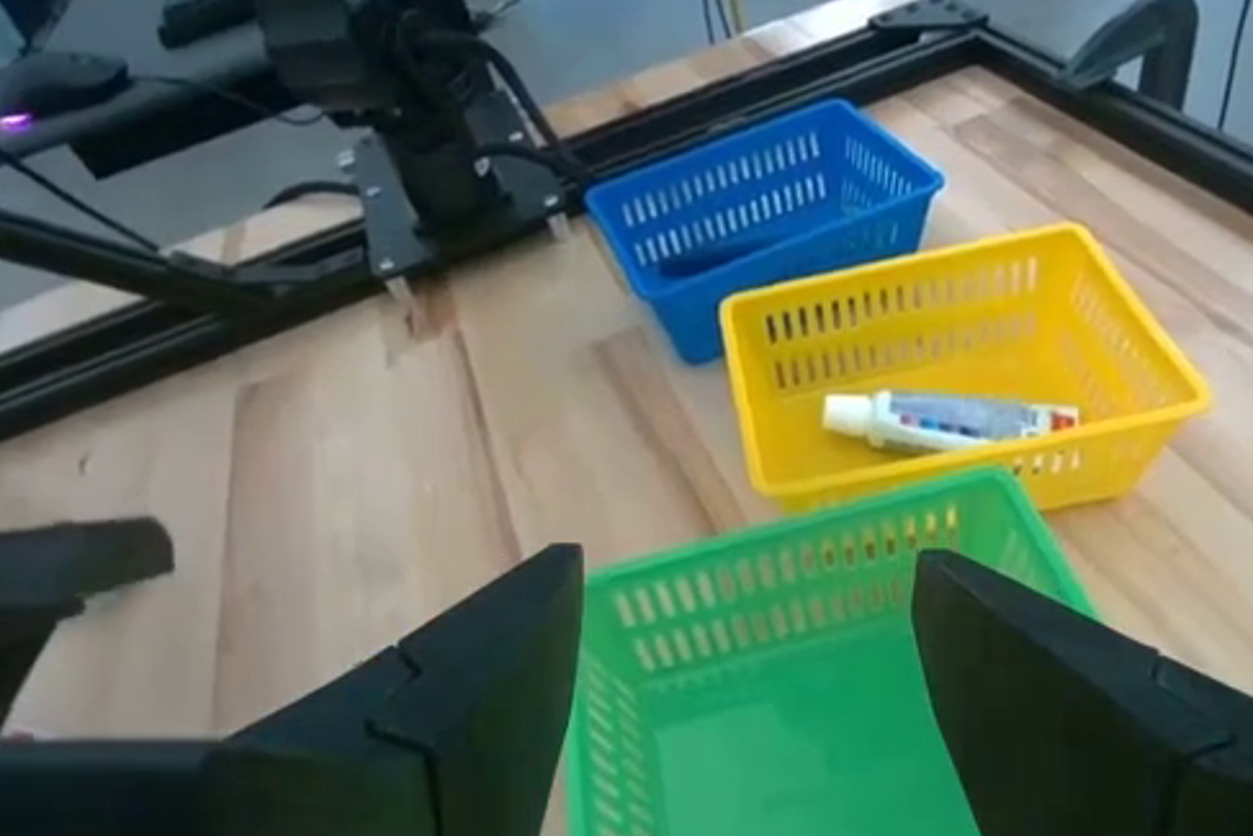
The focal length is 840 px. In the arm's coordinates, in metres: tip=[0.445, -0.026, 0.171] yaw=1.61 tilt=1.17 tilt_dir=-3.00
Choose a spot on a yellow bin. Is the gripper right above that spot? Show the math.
Yellow bin: at (996, 317)
Where the gripper would land: below the picture
Gap right in the picture ≈ 0.091 m
Gap up in the picture ≈ 0.230 m
Picture right, in the arm's axes = (cos(yaw), sin(yaw)) = (cos(1.61), sin(1.61)) = (-0.039, 0.999)
Picture up, in the arm's axes = (-sin(yaw), cos(yaw)) = (-0.999, -0.039)
Move = gap right × picture right + gap up × picture up = 0.091 × (-0.039, 0.999) + 0.230 × (-0.999, -0.039) = (-0.233, 0.082) m
New position = tip + move = (0.445, -0.026) + (-0.233, 0.082) = (0.212, 0.056) m
Length of the move = √((-0.233)² + 0.082²) = 0.247 m
Lined up (within 0.02 m)? 0.247 ≥ 0.02, so no
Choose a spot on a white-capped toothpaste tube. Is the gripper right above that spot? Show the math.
White-capped toothpaste tube: at (906, 420)
Where the gripper would land: below the picture
Gap right in the picture ≈ 0.043 m
Gap up in the picture ≈ 0.181 m
Picture right, in the arm's axes = (cos(yaw), sin(yaw)) = (cos(1.61), sin(1.61)) = (-0.039, 0.999)
Picture up, in the arm's axes = (-sin(yaw), cos(yaw)) = (-0.999, -0.039)
Move = gap right × picture right + gap up × picture up = 0.043 × (-0.039, 0.999) + 0.181 × (-0.999, -0.039) = (-0.182, 0.036) m
New position = tip + move = (0.445, -0.026) + (-0.182, 0.036) = (0.263, 0.010) m
Length of the move = √((-0.182)² + 0.036²) = 0.186 m
Lined up (within 0.02 m)? 0.186 ≥ 0.02, so no
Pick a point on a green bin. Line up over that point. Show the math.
Green bin: at (757, 760)
Where the gripper would land: below the picture
Gap right in the picture ≈ -0.029 m
Gap up in the picture ≈ 0.056 m
Picture right, in the arm's axes = (cos(yaw), sin(yaw)) = (cos(1.61), sin(1.61)) = (-0.039, 0.999)
Picture up, in the arm's axes = (-sin(yaw), cos(yaw)) = (-0.999, -0.039)
Move = gap right × picture right + gap up × picture up = -0.029 × (-0.039, 0.999) + 0.056 × (-0.999, -0.039) = (-0.055, -0.031) m
New position = tip + move = (0.445, -0.026) + (-0.055, -0.031) = (0.390, -0.057) m
Length of the move = √((-0.055)² + (-0.031)²) = 0.063 m
Lined up before moving (within 0.02 m)? 0.063 ≥ 0.02, so no
